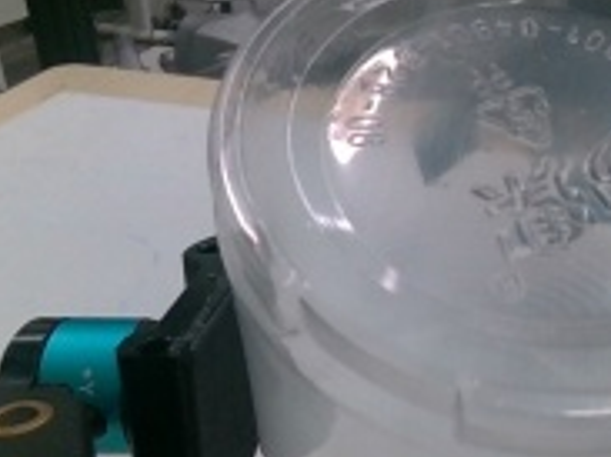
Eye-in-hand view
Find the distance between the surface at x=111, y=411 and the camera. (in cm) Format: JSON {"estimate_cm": 8.2}
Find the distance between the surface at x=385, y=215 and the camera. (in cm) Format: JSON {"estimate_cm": 7.0}
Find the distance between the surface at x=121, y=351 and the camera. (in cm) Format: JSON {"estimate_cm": 7.9}
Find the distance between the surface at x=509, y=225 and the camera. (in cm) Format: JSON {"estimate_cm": 6.8}
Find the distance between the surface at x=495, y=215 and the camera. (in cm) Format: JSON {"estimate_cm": 6.8}
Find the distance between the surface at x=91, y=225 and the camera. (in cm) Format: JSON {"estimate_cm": 45.9}
